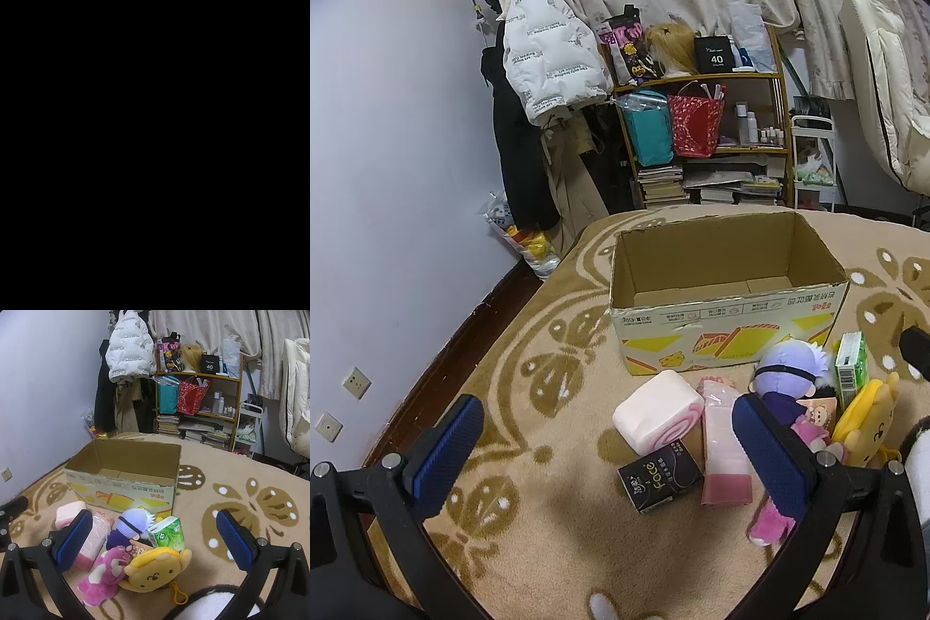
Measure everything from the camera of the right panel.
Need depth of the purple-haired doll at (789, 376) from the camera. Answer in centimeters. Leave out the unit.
24.1
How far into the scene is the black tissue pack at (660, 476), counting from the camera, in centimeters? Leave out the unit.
22.6
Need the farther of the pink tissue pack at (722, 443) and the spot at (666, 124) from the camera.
spot at (666, 124)
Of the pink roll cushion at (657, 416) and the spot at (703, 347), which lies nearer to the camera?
pink roll cushion at (657, 416)
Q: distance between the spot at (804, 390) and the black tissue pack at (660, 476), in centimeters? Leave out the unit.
15.8
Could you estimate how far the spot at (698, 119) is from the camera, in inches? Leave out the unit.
35.6
